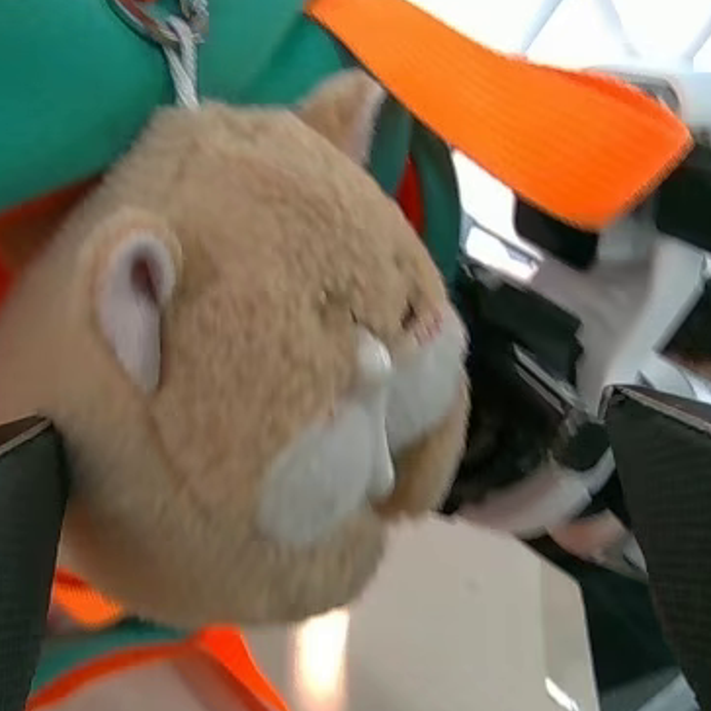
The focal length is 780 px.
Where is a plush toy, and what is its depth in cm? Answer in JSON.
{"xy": [235, 422], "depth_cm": 9.0}
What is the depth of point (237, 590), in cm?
9.8
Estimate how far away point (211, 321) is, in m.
0.09
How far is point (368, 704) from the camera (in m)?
0.39
